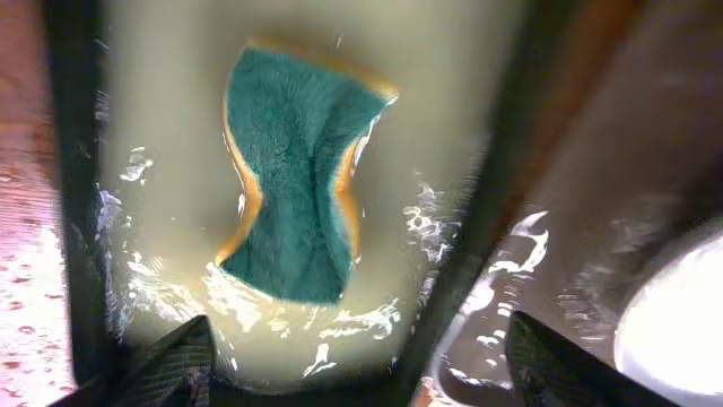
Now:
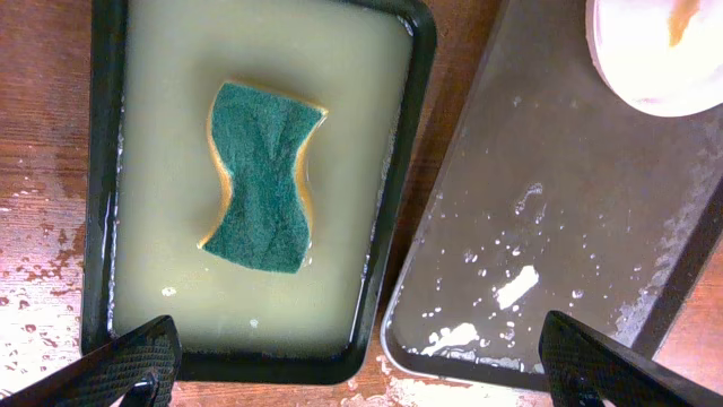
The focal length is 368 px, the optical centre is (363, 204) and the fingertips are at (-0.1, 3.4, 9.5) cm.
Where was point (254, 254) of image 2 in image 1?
[284, 282]
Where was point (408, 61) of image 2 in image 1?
[520, 16]
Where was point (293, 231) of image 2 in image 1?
[333, 252]
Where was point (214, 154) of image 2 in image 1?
[232, 148]
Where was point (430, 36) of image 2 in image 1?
out of view
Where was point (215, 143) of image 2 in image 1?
[233, 135]
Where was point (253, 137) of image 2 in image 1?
[286, 128]
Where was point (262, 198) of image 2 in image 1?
[296, 211]
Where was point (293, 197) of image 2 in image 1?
[335, 214]
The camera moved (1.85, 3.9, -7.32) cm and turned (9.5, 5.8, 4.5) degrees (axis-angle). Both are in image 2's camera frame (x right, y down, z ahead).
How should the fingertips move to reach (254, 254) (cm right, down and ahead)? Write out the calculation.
Match in image 1: (284, 282)
Lens distortion: small
With the camera's turn undone = (284, 282) rotated by (-9.5, -5.8, -4.5) degrees = (248, 360)
Shift in y = 360 - 254 = 106 px
Pixels from centre = 360 - 204 = 156 px
Depth = (focal length * move down - pixels from centre * move ahead) / shift = (368 * 3.9 - 156 * (-7.32)) / 106 = (1435.2 - (-1141.92)) / 106 = 2577.12 / 106 = 24.3 cm
Right of the camera = (x - centre x) * depth / focal length = (254 - 363) * 24.3 / 368 = -7.2 cm
Down from the camera = (y - centre y) * depth / focal length = (254 - 204) * 24.3 / 368 = 3.3 cm
Offset = (right, down, depth) - fingertips = (-7.2, 3.3, 24.3) - (-0.1, 3.4, 9.5) = (-7.1, -0.1, 14.8) cm
Would closing now pinch that exact spot? no
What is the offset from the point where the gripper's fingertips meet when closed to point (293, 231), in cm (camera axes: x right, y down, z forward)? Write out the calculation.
Match in image 1: (333, 252)
Lens distortion: small
With the camera's turn undone = (333, 252) rotated by (-9.5, -5.8, -4.5) degrees = (300, 321)
Shift in y = 321 - 231 = 90 px
Pixels from centre = 321 - 204 = 117 px
Depth = (focal length * move down - pixels from centre * move ahead) / shift = (368 * 3.9 - 117 * (-7.32)) / 90 = (1435.2 - (-856.44)) / 90 = 2291.64 / 90 = 25.5 cm
Right of the camera = (x - centre x) * depth / focal length = (293 - 363) * 25.5 / 368 = -4.9 cm
Down from the camera = (y - centre y) * depth / focal length = (231 - 204) * 25.5 / 368 = 1.9 cm
Offset = (right, down, depth) - fingertips = (-4.9, 1.9, 25.5) - (-0.1, 3.4, 9.5) = (-4.8, -1.5, 16.0) cm
Would closing now pinch that exact spot? no
